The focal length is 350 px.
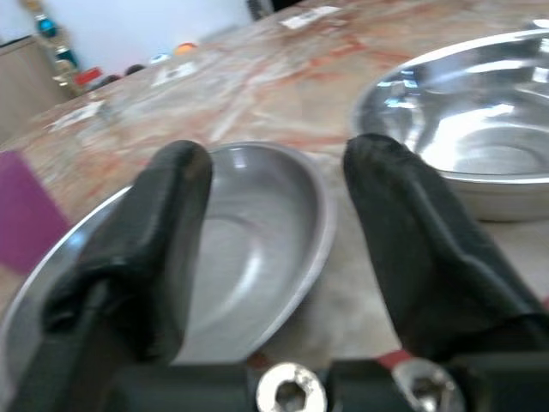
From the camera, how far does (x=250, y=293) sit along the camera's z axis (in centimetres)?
16.6

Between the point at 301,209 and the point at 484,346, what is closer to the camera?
the point at 484,346

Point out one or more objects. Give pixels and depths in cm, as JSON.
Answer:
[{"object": "plate", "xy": [241, 249], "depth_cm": 19.5}, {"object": "bowl", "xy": [480, 129], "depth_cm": 19.7}]

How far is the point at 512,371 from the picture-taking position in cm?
5.2

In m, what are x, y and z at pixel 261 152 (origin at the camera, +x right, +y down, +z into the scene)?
(-0.008, -0.031, 0.214)

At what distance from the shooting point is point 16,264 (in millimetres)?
245

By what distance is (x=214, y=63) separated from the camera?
2.229 ft

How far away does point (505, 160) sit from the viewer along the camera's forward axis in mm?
179

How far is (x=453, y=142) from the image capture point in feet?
0.635

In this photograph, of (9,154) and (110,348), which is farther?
(9,154)

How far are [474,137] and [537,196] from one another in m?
0.090

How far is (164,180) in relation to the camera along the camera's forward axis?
69mm

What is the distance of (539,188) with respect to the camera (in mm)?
109

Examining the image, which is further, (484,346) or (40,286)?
(40,286)

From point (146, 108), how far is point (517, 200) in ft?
1.894

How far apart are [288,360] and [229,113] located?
320mm

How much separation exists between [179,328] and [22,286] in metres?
0.185

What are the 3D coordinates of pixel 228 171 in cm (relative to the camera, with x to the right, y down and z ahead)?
(-3.0, -2.1, 23.0)
